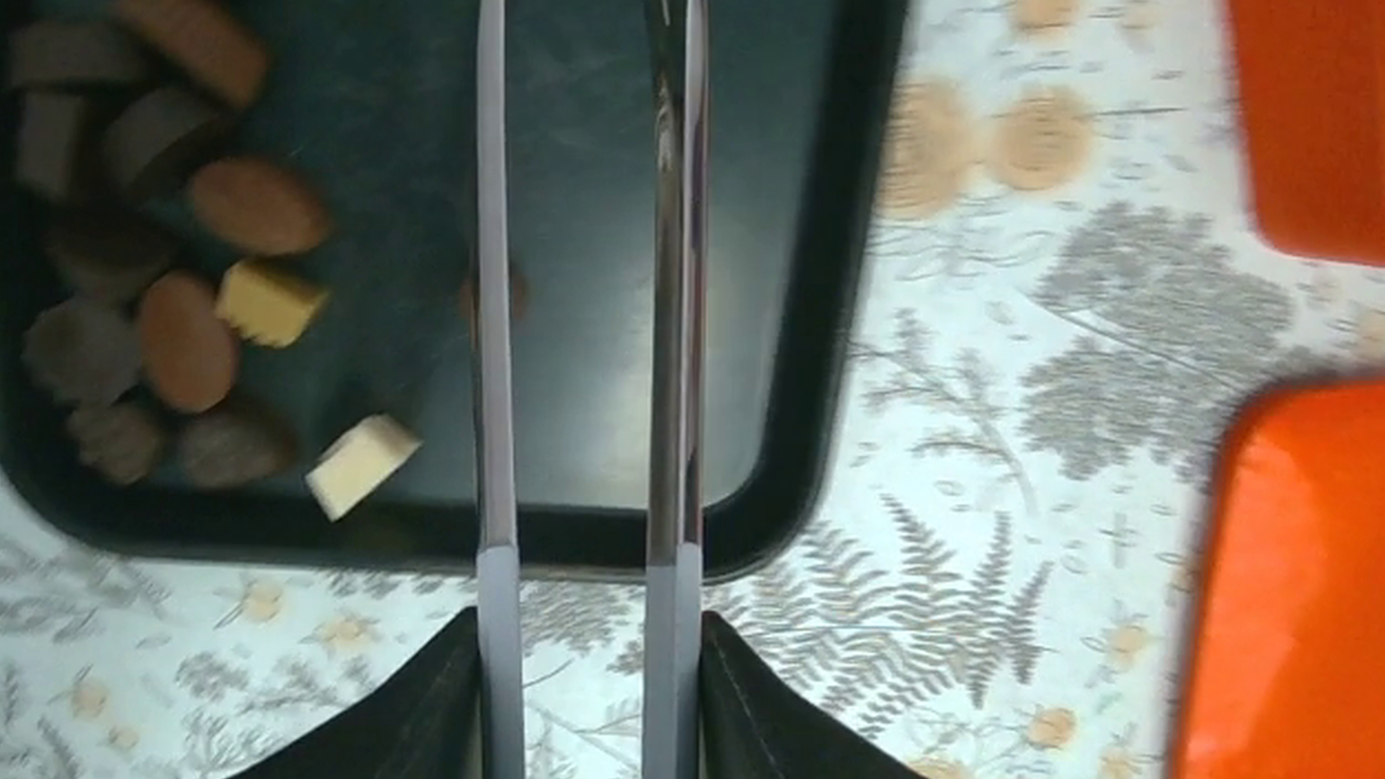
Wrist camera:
Prompt: If you stretched a string from the black tray at <363, 113> straight to the chocolate at <76, 346>, how long would it be in inches? No need to be exact. Answer in a sentence.
Response: The segment joining the black tray at <363, 113> and the chocolate at <76, 346> has a length of 4 inches.

Prompt: What depth does the camera see the black tray at in inches? No need to be exact. Answer in a sentence.
Response: In camera coordinates, the black tray has a depth of 10 inches.

Prompt: Would you say the chocolate at <76, 346> is wider than 2 inches?
Response: No.

